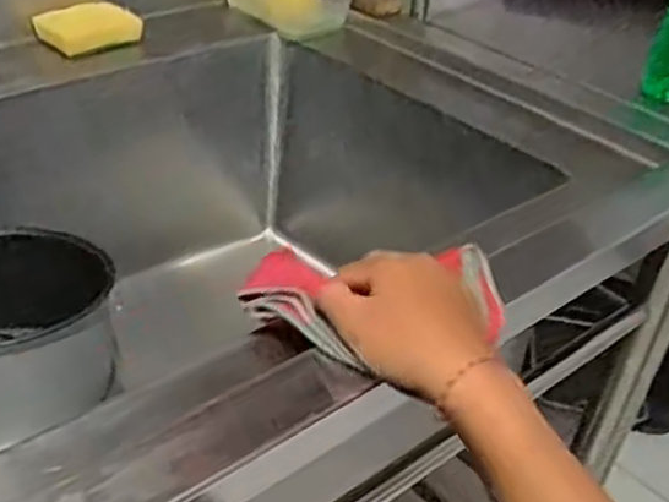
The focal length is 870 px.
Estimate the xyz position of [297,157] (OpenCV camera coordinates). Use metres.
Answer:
(-0.051, -0.127, 1.185)

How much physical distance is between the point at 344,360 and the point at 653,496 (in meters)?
1.263

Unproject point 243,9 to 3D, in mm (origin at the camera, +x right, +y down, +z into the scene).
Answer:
(-120, -316, 1149)

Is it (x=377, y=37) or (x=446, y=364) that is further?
(x=377, y=37)

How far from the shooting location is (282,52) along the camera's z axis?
110.6cm

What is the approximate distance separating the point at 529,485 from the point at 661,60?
64.1 cm

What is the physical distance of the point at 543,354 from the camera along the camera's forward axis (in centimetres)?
119.1

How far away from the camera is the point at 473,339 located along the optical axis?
0.537 meters

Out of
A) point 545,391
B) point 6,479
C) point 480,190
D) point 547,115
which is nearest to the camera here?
point 6,479

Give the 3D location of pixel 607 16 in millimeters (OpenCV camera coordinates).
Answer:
(409, -352, 1339)

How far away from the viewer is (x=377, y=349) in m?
0.533

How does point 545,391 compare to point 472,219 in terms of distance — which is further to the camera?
point 545,391

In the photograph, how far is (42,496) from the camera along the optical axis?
446 millimetres

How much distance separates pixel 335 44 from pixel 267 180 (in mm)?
215

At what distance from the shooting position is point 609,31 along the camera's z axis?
4.457 feet

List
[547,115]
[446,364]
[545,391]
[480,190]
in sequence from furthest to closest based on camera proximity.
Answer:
[545,391], [480,190], [547,115], [446,364]

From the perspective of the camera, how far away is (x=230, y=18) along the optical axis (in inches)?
45.17

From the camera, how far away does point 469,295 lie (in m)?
0.591

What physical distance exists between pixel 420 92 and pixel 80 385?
20.70 inches

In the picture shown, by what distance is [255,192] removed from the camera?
47.61 inches

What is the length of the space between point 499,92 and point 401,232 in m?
0.257

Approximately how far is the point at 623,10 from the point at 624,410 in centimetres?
59.1

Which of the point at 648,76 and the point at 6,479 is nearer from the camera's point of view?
the point at 6,479
